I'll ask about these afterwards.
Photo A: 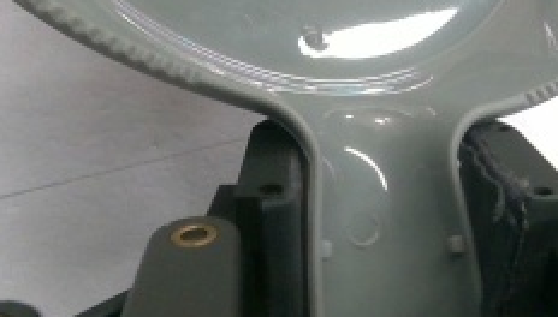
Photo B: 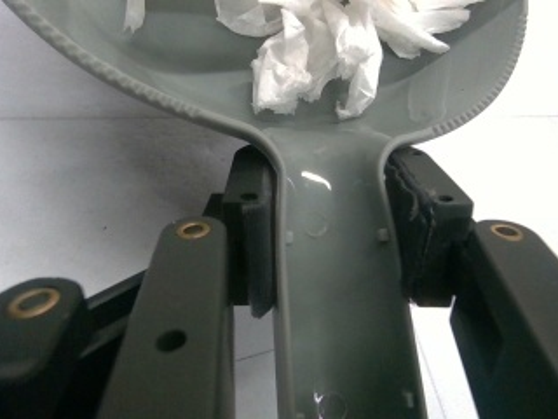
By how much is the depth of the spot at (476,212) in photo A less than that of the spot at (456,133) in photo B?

111 mm.

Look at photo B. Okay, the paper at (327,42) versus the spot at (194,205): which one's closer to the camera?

The paper at (327,42).

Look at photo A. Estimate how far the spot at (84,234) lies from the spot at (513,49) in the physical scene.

129 mm.

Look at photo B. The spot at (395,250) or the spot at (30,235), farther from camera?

The spot at (30,235).

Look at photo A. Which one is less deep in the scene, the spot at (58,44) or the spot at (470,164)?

The spot at (470,164).

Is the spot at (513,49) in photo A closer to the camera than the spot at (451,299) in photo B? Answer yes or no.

No.

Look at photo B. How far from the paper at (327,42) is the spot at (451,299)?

82 mm.

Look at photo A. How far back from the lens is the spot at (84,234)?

161 mm.

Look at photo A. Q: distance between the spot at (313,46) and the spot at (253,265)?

57 mm.

